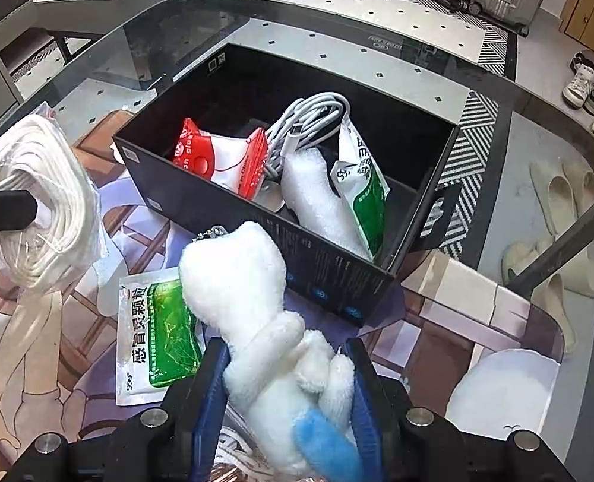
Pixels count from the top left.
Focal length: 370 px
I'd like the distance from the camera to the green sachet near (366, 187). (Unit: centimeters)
18.8 cm
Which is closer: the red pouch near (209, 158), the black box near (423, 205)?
the black box
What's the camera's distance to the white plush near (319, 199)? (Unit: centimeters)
20.6 cm
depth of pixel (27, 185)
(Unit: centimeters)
12.9 cm
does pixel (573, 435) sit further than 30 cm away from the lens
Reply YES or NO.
NO
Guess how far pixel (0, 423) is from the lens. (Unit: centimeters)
16.1 cm
